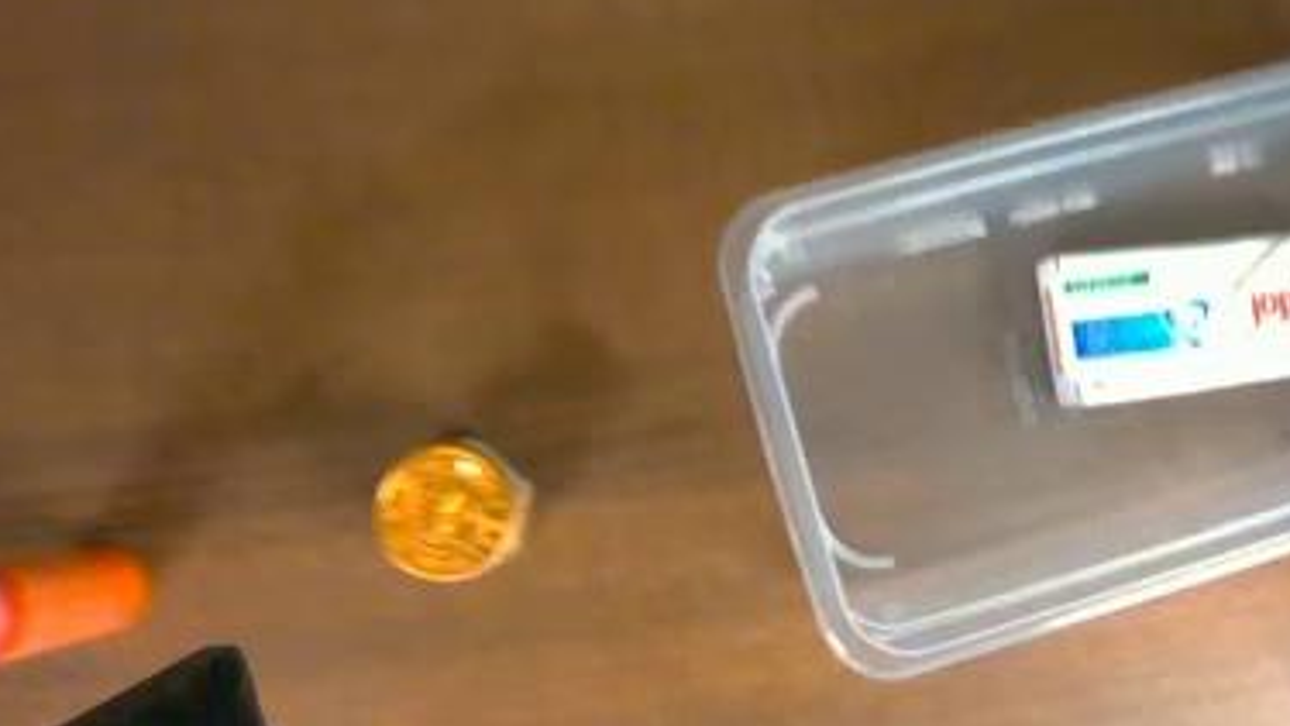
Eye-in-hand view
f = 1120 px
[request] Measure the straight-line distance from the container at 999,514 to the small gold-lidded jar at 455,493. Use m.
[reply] About 0.188 m
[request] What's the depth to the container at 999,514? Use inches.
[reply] About 15.8 in
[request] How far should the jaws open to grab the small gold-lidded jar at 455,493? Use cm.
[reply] About 4.3 cm
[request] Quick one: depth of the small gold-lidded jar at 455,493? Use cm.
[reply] About 32.6 cm
